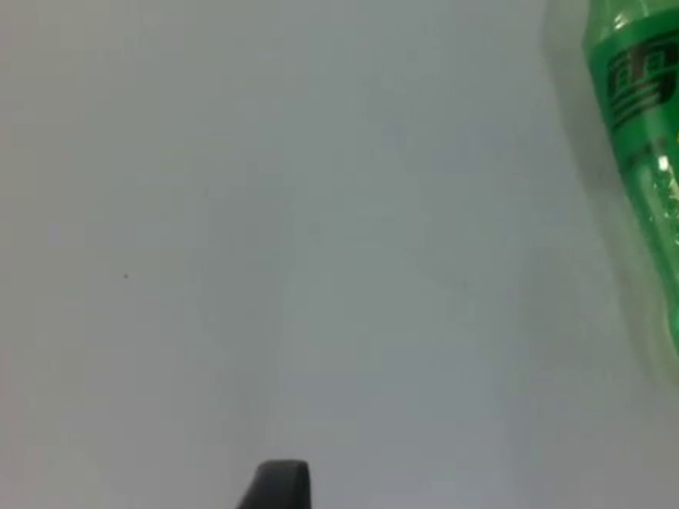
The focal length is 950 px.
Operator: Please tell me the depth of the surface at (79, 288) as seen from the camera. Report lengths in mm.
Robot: 374 mm
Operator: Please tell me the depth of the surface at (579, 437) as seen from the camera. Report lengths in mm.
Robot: 382 mm
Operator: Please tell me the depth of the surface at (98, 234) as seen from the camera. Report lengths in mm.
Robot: 383 mm
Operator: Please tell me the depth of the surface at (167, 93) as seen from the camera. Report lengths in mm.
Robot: 410 mm
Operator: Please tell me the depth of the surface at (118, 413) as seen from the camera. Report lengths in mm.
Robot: 359 mm
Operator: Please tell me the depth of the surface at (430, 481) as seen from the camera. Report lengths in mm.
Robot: 368 mm
